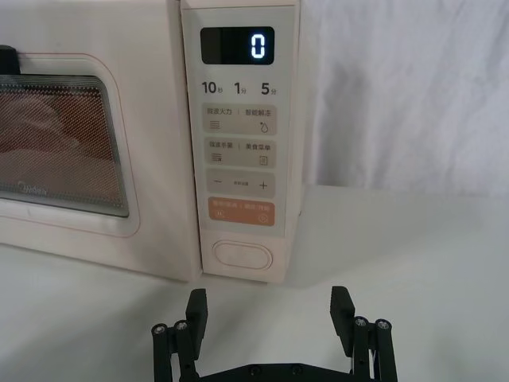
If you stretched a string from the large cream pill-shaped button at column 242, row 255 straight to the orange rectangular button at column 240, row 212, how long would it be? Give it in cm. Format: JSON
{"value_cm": 5}
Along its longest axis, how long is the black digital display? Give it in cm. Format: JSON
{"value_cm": 5}
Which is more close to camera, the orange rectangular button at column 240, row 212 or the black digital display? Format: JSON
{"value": "black digital display"}
